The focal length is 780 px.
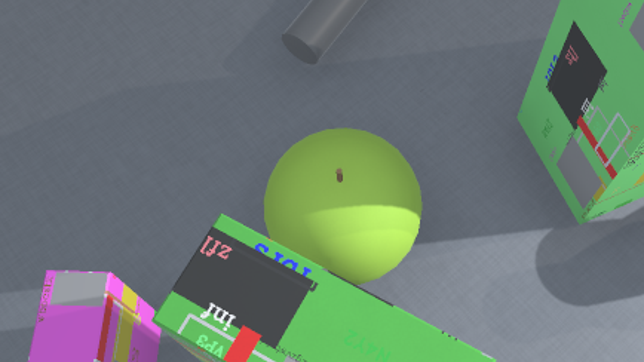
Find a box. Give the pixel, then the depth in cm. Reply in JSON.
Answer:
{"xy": [327, 353], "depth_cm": 22.9}

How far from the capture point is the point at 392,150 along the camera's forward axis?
1.185 feet

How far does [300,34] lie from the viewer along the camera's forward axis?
0.424 metres

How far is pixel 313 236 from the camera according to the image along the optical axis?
0.344 metres

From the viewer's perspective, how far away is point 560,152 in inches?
15.21

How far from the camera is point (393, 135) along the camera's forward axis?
0.426m

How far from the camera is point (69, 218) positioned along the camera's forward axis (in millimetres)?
420

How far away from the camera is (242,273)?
0.239 metres

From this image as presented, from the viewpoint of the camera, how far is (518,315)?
0.386 m
